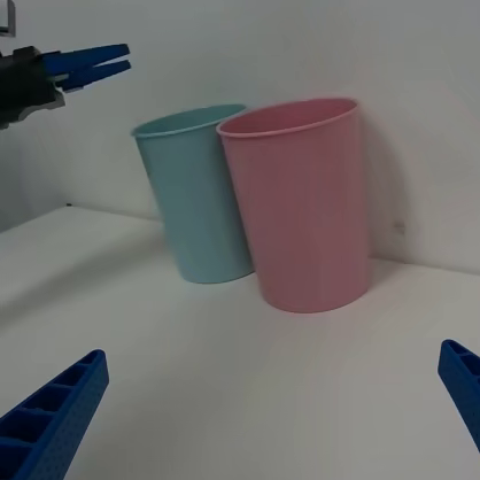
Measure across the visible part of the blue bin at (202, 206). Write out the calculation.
Real size ~ 26.1 cm
Opposite edges: (188, 111), (199, 283)
Apparent size = sqrt((199 - 188)**2 + (283 - 111)**2) = 172 px
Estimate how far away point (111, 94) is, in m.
0.83
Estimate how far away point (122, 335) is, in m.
0.56
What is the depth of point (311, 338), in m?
0.50
